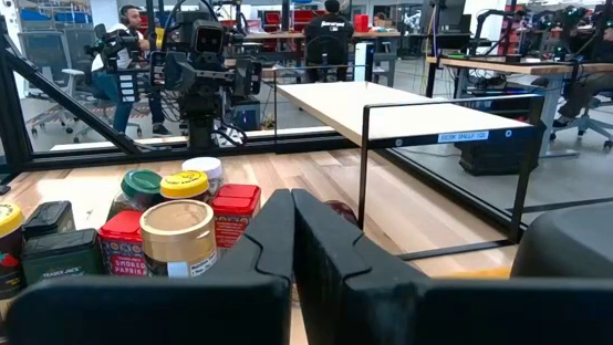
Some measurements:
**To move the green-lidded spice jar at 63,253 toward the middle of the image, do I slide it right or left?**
Right

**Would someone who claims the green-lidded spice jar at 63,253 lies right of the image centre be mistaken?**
Yes

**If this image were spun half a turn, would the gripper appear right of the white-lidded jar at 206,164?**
No

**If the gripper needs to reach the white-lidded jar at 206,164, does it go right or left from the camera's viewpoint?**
Left

